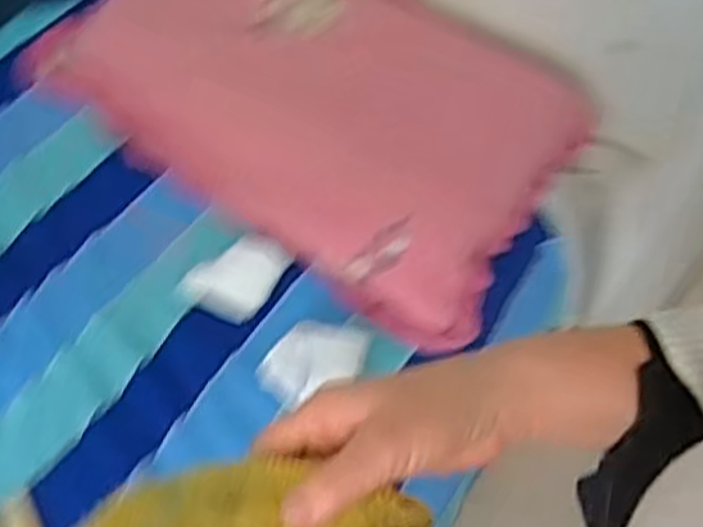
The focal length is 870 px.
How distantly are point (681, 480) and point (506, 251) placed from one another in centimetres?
76.7

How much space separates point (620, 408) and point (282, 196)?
0.671 m

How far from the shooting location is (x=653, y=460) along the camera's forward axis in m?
0.450

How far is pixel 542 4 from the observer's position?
1394 mm

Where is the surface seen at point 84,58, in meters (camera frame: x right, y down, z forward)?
(-0.364, -0.279, 1.144)

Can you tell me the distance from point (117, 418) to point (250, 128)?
1.269 feet

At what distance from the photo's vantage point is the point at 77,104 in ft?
3.716

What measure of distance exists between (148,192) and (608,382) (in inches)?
29.64

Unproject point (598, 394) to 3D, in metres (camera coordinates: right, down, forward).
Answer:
(0.120, 0.063, 0.439)

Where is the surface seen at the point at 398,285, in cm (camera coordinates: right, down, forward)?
(5.3, 2.4, 102.2)

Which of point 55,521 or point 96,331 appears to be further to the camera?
point 96,331

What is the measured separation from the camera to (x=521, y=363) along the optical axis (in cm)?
42.8

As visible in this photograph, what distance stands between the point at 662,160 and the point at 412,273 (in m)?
0.465

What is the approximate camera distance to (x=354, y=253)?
1.060 m

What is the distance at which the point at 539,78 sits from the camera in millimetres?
1240

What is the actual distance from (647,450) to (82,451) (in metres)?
0.627

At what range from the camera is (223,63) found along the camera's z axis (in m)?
1.144

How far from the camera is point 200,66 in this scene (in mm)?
1138

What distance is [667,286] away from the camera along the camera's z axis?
1.314 m
